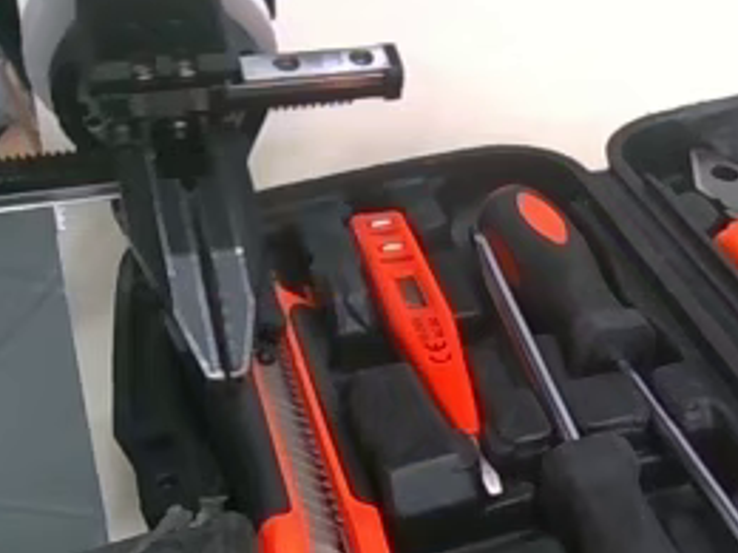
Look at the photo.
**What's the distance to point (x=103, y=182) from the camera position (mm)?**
308

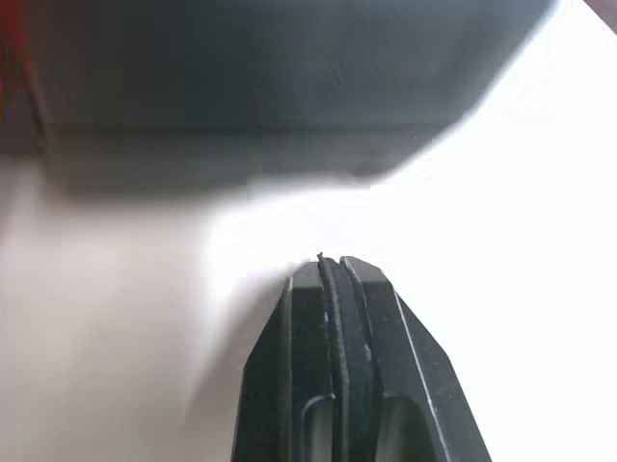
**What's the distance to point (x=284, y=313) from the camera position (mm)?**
70

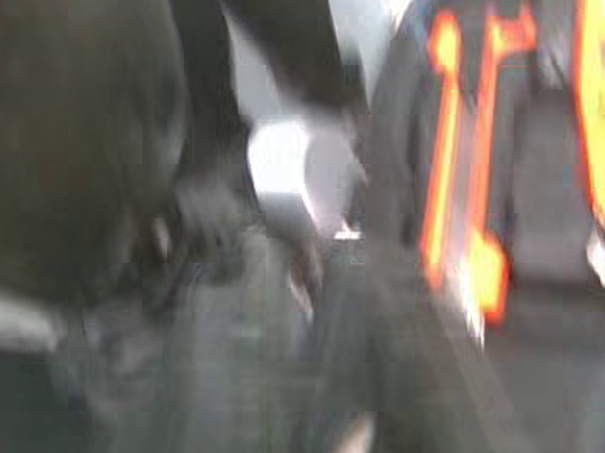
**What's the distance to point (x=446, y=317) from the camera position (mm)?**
79

